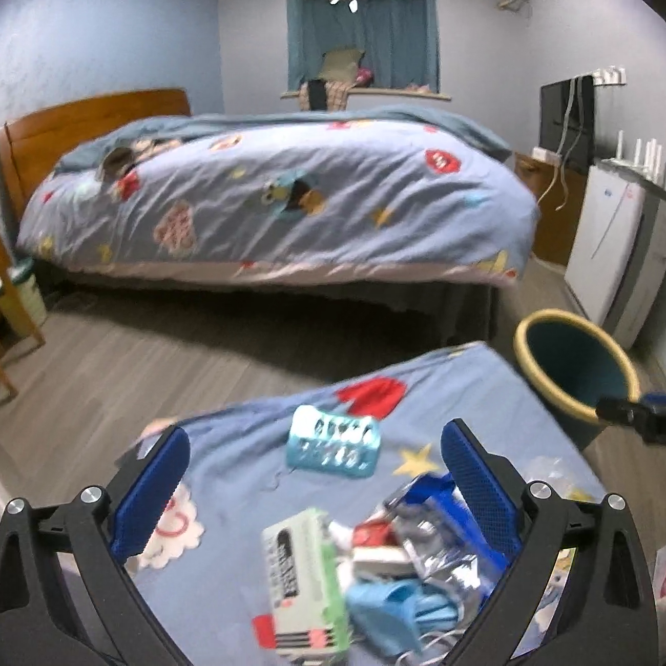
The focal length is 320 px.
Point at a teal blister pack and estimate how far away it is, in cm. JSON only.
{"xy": [333, 443], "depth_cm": 32.9}
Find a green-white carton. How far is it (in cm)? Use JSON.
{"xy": [304, 579], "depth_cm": 19.2}
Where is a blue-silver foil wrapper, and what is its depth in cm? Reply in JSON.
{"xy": [439, 533], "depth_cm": 19.9}
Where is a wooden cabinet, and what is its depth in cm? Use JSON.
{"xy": [552, 204], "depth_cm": 106.5}
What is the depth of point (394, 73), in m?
2.398
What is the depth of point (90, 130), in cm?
125.5
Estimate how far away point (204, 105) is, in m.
2.335
